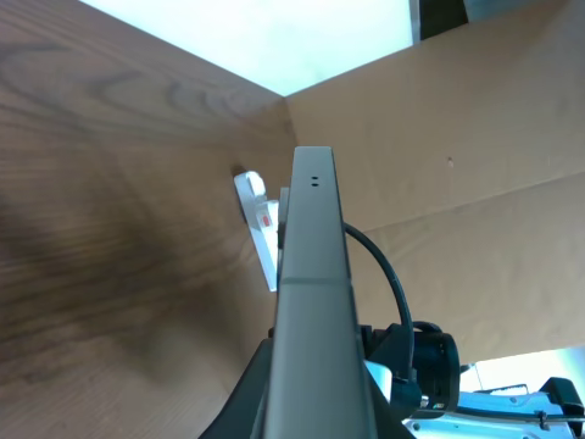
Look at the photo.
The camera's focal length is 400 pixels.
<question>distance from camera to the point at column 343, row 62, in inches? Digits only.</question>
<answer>37.2</answer>
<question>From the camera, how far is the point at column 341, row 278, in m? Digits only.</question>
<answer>0.088</answer>
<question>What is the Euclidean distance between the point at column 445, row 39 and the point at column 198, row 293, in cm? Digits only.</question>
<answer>81.9</answer>
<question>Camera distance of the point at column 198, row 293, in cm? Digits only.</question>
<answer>50.0</answer>
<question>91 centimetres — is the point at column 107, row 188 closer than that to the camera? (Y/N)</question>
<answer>Y</answer>
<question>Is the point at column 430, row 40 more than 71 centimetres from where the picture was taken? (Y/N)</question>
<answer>Y</answer>
